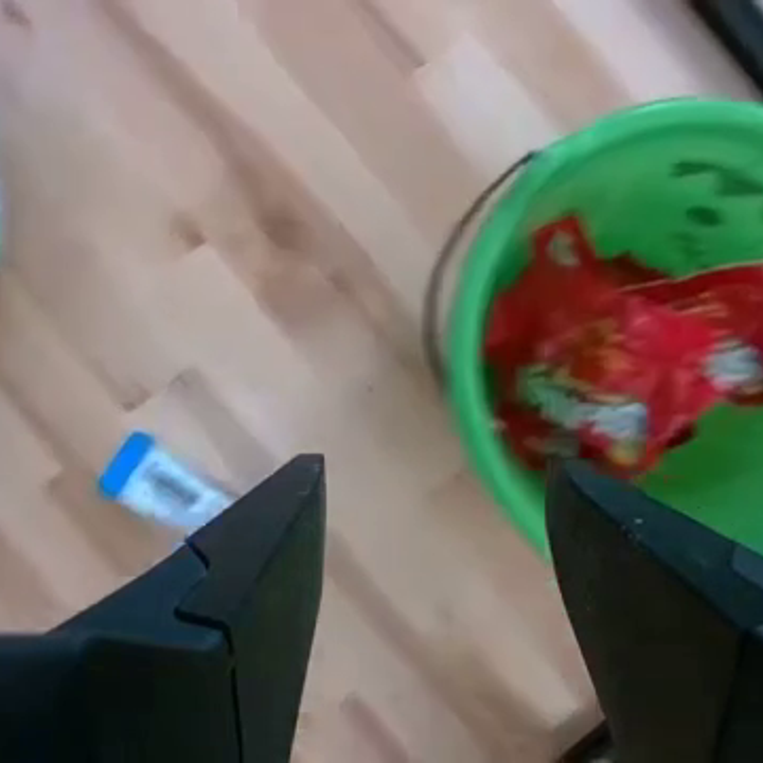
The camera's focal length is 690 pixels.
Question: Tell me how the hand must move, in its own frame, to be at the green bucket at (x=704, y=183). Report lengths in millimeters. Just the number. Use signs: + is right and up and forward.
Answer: +111, +33, +177

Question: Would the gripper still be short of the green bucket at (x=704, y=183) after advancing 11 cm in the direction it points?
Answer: Yes

